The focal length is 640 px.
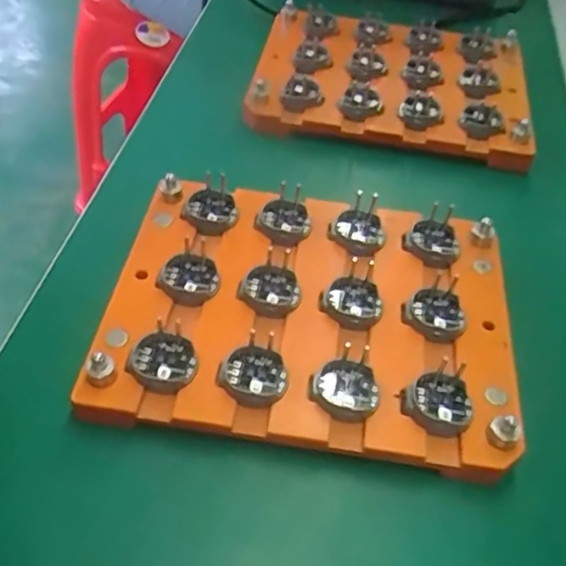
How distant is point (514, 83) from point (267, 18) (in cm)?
20.2

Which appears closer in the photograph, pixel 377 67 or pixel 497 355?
pixel 497 355

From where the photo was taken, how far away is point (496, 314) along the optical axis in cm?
31.2

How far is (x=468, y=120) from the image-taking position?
42.5cm

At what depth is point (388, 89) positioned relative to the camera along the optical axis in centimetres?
45.5

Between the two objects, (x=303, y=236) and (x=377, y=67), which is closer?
(x=303, y=236)

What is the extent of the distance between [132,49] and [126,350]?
1.001 metres

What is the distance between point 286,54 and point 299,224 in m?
0.184

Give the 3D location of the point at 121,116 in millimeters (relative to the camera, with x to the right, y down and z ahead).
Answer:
(-372, -384, 1474)

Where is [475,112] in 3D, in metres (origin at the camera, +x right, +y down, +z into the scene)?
(0.129, -0.115, 0.432)

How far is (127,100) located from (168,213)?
1.167 meters

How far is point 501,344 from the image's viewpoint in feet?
0.995

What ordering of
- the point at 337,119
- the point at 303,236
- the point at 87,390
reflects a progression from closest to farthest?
the point at 87,390, the point at 303,236, the point at 337,119

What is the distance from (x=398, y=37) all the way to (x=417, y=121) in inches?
4.71

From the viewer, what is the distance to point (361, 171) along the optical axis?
0.428 meters

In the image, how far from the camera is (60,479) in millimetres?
258

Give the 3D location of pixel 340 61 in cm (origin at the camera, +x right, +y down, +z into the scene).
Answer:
(4.1, -15.7, 45.6)

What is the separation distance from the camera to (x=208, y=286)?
311 mm

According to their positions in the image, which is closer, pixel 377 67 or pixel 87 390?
pixel 87 390

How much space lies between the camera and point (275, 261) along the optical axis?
31.4cm

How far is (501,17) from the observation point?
0.576 meters

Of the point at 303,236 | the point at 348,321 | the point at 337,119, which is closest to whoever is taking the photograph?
the point at 348,321
